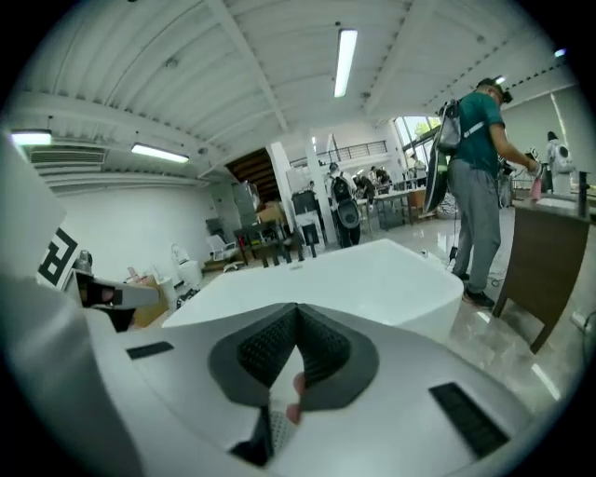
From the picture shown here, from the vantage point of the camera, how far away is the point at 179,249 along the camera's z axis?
2803mm

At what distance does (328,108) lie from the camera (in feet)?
7.750

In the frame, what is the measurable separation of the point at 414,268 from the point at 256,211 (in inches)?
136.65

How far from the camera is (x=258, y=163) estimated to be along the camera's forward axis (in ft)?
12.404

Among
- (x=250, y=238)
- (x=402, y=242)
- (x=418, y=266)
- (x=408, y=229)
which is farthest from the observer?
(x=250, y=238)

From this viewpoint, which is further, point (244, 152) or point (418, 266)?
point (244, 152)

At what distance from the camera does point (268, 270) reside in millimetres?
1038

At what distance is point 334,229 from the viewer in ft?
10.202

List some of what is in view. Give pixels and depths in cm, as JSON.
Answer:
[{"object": "tub", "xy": [364, 275], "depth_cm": 64.7}]

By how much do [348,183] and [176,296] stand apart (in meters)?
3.900

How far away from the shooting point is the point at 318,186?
116.57 inches

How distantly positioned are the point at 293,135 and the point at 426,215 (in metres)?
3.643

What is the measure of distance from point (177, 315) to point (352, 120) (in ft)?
13.572

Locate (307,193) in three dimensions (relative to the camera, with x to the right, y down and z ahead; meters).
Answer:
(0.209, -0.999, 3.217)

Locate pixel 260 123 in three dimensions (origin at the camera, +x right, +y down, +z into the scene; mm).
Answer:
(-799, -2328, 2403)

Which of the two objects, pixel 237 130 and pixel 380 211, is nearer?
pixel 237 130

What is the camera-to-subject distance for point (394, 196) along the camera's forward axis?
2595 millimetres

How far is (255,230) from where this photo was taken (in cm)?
298.0
